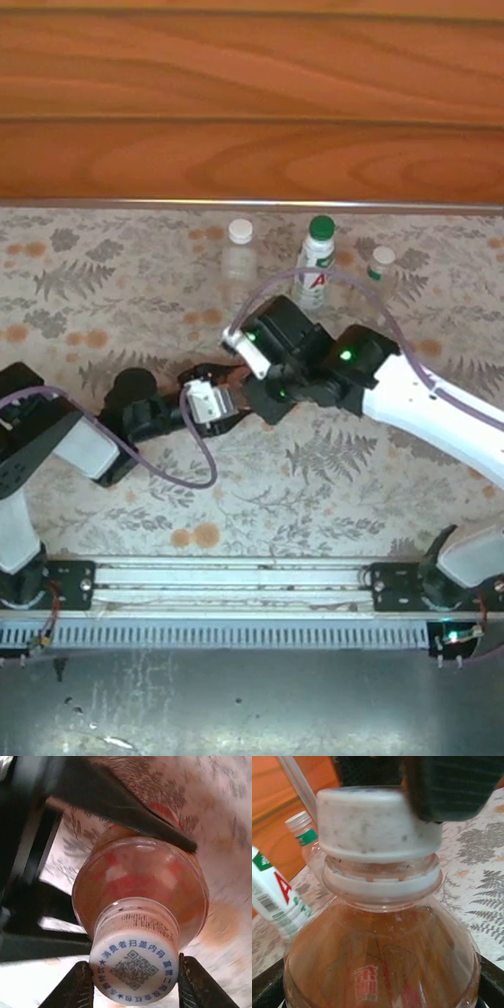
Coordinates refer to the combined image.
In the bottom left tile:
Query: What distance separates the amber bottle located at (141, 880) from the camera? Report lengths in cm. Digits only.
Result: 11
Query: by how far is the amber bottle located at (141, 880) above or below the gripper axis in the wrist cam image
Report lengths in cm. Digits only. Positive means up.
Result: 2
